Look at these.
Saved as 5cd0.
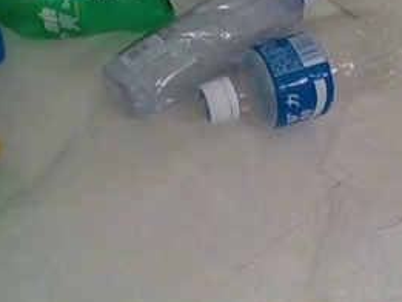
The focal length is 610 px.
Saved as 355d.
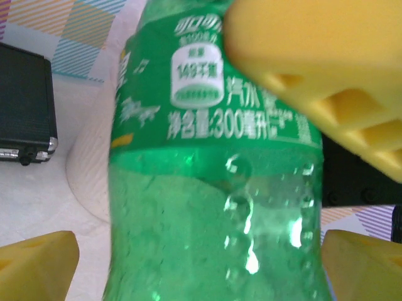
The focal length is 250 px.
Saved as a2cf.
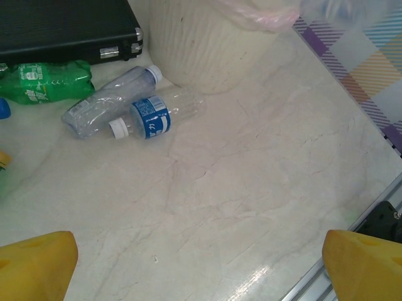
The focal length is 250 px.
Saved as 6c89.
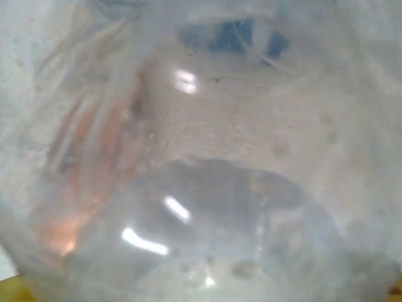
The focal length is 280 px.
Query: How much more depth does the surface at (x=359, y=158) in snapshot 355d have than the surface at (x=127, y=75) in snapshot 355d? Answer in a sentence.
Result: With the surface at (x=127, y=75) in snapshot 355d set to zero depth, the surface at (x=359, y=158) in snapshot 355d sits at 4 cm.
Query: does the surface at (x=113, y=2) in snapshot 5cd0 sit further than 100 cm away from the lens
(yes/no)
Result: No
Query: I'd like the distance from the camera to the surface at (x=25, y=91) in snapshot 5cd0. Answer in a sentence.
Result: The distance from the camera to the surface at (x=25, y=91) in snapshot 5cd0 is 47 cm.
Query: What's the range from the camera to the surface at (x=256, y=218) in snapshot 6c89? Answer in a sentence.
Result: Looking through the camera, the surface at (x=256, y=218) in snapshot 6c89 is about 12 cm away.
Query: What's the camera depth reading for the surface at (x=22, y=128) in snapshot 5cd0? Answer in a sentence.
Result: The estimated depth of the surface at (x=22, y=128) in snapshot 5cd0 from the camera is 45 cm.
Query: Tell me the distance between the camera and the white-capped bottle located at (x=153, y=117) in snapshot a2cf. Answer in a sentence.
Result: The z-distance from the camera to the white-capped bottle located at (x=153, y=117) in snapshot a2cf is 38 cm.
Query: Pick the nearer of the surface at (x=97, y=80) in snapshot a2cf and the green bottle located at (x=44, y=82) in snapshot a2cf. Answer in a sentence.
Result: In the comparison between the surface at (x=97, y=80) in snapshot a2cf and the green bottle located at (x=44, y=82) in snapshot a2cf, the closer to the camera is the green bottle located at (x=44, y=82) in snapshot a2cf.
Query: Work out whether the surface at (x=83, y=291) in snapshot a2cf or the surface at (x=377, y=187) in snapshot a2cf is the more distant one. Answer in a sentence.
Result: For the surface at (x=83, y=291) in snapshot a2cf versus the surface at (x=377, y=187) in snapshot a2cf, the deeper object is the surface at (x=377, y=187) in snapshot a2cf.
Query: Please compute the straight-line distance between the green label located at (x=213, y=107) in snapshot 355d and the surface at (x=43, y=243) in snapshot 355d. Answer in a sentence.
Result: A straight line from the green label located at (x=213, y=107) in snapshot 355d to the surface at (x=43, y=243) in snapshot 355d would be 7 cm long.
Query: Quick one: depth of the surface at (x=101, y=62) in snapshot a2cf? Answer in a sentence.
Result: The estimated depth of the surface at (x=101, y=62) in snapshot a2cf from the camera is 44 cm.
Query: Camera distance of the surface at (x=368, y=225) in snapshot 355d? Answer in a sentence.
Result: Relative to the camera, the surface at (x=368, y=225) in snapshot 355d sits at a depth of 55 cm.
